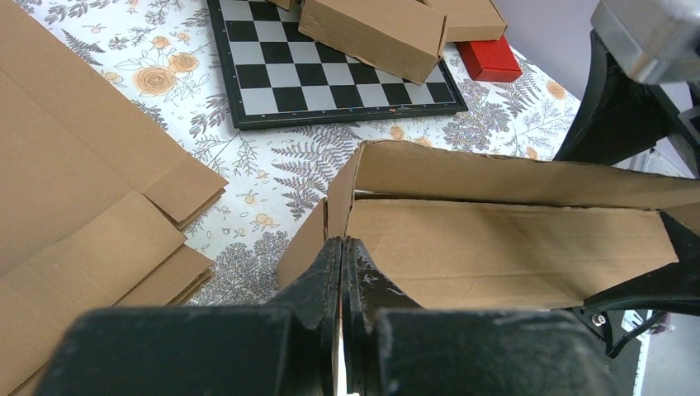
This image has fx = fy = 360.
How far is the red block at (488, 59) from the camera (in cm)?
60.9
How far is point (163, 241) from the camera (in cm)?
29.3
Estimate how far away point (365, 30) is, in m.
0.43
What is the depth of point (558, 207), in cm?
22.4
